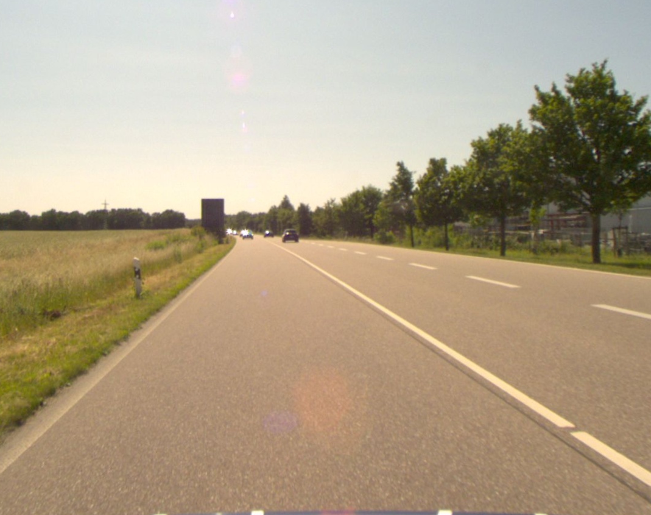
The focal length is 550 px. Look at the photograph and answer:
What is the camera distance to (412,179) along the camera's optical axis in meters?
56.2

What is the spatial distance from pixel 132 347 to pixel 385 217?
58.2 metres

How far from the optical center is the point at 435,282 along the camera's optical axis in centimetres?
1604

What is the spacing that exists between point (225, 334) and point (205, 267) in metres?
13.7

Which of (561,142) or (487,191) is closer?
(561,142)

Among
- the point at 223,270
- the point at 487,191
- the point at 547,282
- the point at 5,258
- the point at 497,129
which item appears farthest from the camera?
the point at 487,191

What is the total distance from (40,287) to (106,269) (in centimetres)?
354

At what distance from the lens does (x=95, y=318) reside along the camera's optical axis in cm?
1048

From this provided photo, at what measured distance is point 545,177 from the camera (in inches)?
1027

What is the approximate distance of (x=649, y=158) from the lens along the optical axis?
2470cm

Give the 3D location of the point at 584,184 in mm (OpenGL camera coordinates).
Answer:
(10553, 3069, -24571)

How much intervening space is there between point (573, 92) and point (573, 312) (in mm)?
17997

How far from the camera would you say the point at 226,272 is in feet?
69.0

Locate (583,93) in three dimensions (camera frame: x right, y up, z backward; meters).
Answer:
(10.82, 7.05, -25.16)

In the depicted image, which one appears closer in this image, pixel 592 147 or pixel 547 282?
pixel 547 282

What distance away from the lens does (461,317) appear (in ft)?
33.1

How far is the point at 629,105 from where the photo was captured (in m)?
24.5

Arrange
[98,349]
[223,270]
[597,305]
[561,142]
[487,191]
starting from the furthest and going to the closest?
[487,191] → [561,142] → [223,270] → [597,305] → [98,349]

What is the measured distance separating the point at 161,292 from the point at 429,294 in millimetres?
6717

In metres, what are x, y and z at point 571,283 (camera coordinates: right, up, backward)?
(6.20, -0.63, -15.30)

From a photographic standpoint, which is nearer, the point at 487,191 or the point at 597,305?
the point at 597,305

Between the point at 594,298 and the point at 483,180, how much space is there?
23.0 m

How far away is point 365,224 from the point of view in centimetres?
7545
